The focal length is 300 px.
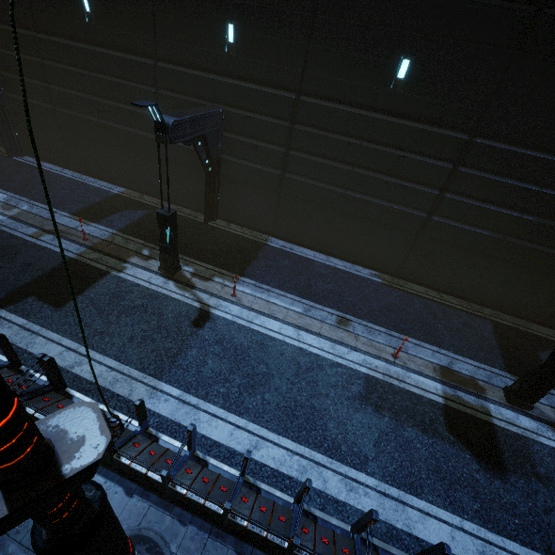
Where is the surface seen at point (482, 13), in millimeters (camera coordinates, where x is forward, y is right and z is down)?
(8275, 5557, -7187)

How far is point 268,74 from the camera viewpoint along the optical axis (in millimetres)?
10845

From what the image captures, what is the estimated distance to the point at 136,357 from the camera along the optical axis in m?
8.14

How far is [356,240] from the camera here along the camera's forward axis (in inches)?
523

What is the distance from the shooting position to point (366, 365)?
938 cm

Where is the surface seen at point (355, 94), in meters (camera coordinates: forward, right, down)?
(10.36, 2.65, -6.29)

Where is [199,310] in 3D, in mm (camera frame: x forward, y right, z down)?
(9892, -2578, 1100)

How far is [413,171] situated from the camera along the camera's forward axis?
35.8ft

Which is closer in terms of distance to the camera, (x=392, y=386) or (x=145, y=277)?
(x=392, y=386)

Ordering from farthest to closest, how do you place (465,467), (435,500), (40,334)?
(40,334) → (465,467) → (435,500)

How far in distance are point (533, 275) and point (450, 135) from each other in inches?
252

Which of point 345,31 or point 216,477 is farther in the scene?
point 345,31

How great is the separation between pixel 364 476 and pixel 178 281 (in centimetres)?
808

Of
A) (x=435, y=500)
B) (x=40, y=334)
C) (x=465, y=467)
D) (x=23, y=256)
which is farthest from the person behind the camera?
(x=23, y=256)

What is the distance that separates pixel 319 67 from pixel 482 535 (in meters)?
13.4

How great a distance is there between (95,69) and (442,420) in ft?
59.8

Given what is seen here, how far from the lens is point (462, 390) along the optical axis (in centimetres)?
933

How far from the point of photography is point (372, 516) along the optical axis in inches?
207

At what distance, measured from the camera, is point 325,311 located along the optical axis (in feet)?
35.9

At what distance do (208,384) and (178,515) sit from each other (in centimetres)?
280

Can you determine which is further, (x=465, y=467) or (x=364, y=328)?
(x=364, y=328)

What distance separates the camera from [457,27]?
857cm

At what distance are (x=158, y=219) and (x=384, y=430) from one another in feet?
29.4
